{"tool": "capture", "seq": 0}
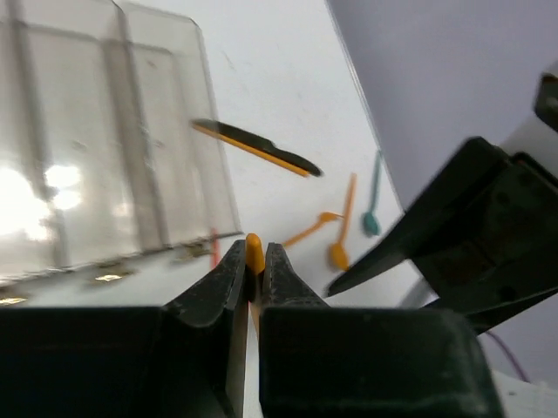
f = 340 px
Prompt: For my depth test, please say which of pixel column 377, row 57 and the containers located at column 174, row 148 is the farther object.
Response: pixel column 377, row 57

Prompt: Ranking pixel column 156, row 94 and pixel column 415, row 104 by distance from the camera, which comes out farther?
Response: pixel column 415, row 104

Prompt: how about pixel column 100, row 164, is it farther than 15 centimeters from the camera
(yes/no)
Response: Yes

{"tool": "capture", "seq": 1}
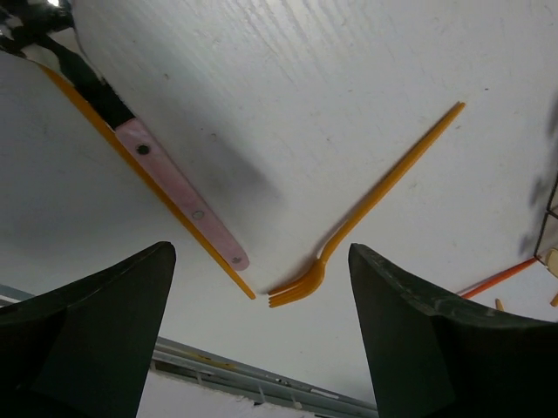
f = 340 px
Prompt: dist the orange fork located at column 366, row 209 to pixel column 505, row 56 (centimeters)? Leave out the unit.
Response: 12

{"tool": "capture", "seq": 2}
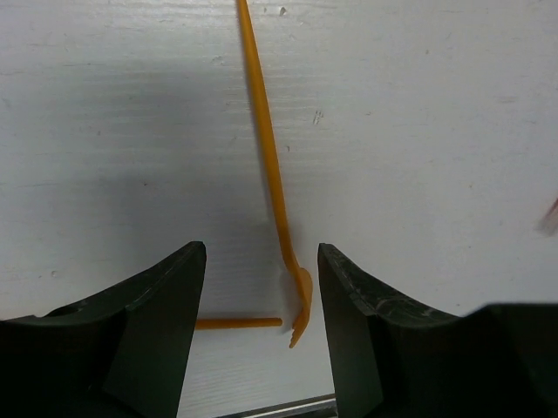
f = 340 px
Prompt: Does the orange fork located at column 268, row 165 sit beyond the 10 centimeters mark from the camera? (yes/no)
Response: Yes

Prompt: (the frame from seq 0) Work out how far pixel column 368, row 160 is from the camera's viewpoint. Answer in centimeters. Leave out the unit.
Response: 62

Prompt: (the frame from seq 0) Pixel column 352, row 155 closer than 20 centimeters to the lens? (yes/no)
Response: No

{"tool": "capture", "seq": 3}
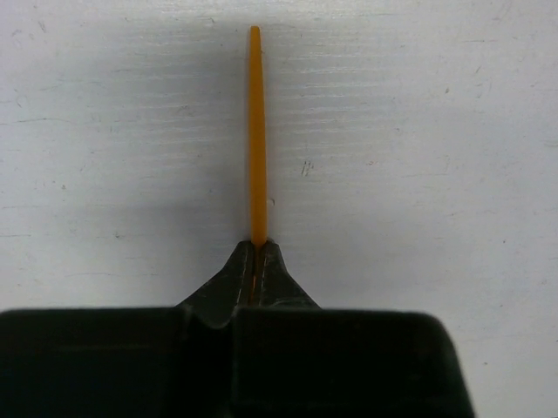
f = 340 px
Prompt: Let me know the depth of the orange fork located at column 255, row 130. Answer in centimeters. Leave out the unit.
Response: 12

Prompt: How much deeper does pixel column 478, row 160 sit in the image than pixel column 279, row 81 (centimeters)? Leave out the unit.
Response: 2

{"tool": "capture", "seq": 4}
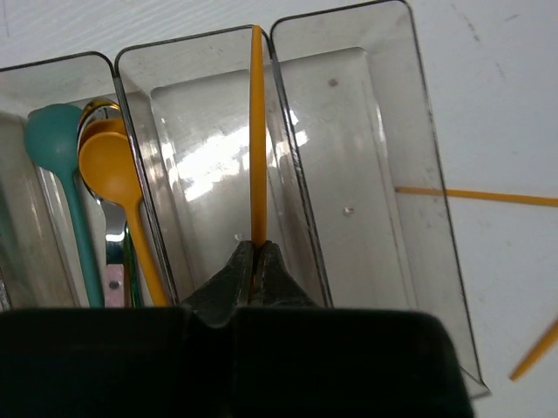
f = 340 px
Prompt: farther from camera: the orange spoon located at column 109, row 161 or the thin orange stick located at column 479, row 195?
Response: thin orange stick

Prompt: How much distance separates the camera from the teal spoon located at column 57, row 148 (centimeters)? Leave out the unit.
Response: 21

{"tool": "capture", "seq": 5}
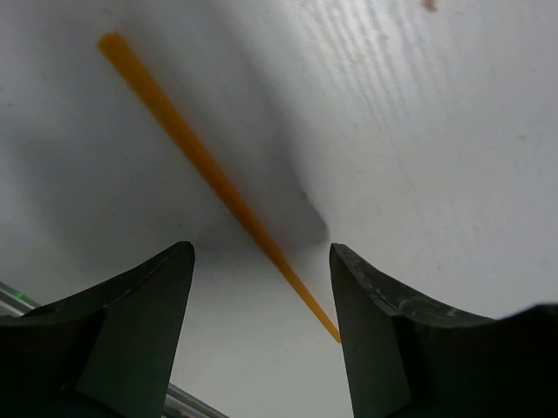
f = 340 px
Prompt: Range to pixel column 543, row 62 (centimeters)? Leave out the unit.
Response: 12

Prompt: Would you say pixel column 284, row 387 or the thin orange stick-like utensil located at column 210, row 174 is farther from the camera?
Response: pixel column 284, row 387

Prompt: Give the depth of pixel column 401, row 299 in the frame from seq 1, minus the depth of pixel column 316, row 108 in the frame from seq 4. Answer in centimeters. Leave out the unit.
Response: -15

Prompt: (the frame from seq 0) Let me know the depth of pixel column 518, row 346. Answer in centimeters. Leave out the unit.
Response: 70

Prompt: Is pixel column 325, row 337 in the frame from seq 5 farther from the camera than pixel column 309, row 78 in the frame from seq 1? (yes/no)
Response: Yes

